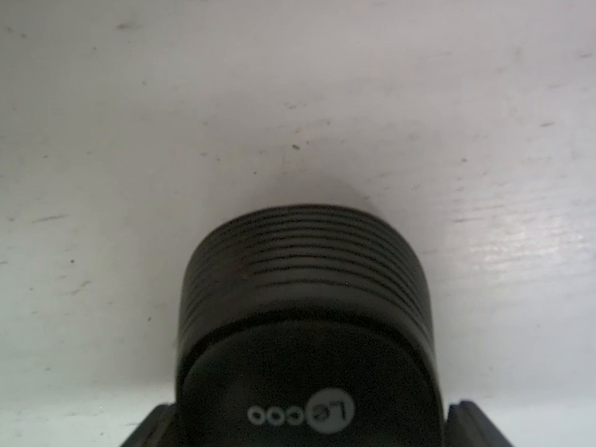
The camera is 9.3 cm above the table.
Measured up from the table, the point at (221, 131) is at 0.0 cm.
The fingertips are 1.6 cm off the table.
